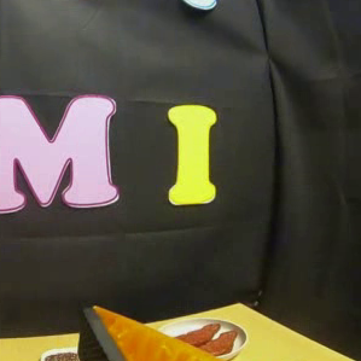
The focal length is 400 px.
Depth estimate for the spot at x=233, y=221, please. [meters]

approx. 1.206 m

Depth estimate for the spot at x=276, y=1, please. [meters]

approx. 1.288 m

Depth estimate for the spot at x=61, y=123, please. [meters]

approx. 0.882 m

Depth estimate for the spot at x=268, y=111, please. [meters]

approx. 1.310 m

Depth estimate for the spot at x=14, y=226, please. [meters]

approx. 0.820 m

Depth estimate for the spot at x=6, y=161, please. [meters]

approx. 0.804 m

